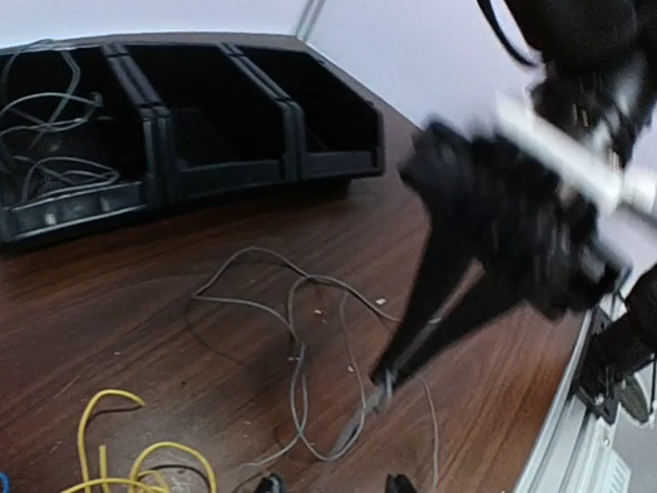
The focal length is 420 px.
**depth from camera for point (492, 43)
[meters]**
about 0.590 m

**Determine the distance from point (4, 79) to point (424, 355). [meters]**
about 0.366 m

**In this picture, how far from the camera is point (424, 355)? [meters]**
about 0.159 m

**I'd like the distance from the camera to point (221, 4). [meters]**
about 0.626 m

